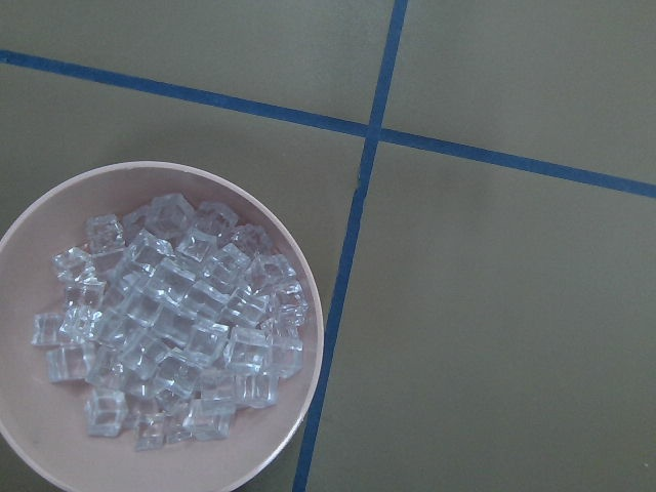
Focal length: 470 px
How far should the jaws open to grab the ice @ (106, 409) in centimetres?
2.7 cm
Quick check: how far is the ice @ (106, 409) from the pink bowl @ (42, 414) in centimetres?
It comes to 3.7 cm.
